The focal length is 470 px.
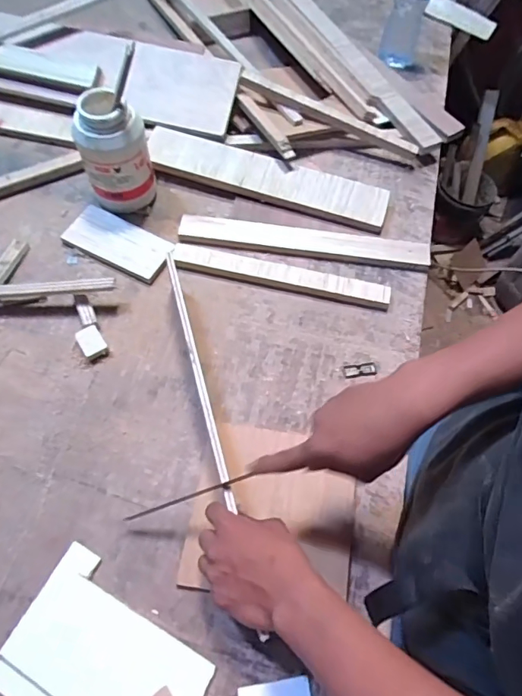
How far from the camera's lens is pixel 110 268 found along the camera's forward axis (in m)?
0.69

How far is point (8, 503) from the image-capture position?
0.55 m

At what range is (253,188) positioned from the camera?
0.74 meters

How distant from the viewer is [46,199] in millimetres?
762

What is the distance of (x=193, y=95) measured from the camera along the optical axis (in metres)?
0.81

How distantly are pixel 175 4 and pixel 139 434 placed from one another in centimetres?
90.7

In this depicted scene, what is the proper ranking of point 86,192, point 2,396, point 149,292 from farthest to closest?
point 86,192 → point 149,292 → point 2,396

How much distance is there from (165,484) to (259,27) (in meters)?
0.93

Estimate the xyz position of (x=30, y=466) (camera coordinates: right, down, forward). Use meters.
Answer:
(-0.280, 0.144, 0.566)

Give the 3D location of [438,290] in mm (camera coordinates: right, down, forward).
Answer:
(637, -206, 1675)

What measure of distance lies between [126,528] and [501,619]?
39.9 cm

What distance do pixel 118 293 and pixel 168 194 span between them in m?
0.21

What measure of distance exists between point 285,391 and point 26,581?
1.206 feet

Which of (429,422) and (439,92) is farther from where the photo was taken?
(439,92)

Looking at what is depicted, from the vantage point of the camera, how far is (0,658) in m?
0.47

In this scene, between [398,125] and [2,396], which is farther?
[398,125]

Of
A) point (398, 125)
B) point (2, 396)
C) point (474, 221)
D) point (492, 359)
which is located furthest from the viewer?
point (474, 221)

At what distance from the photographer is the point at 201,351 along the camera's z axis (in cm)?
64.5

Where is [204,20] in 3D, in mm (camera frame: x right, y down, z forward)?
(-110, -639, 909)

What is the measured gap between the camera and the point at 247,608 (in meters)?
0.42

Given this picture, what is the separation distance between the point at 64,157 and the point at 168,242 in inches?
10.18

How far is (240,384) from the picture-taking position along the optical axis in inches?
24.54

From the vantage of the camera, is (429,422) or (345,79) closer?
(429,422)
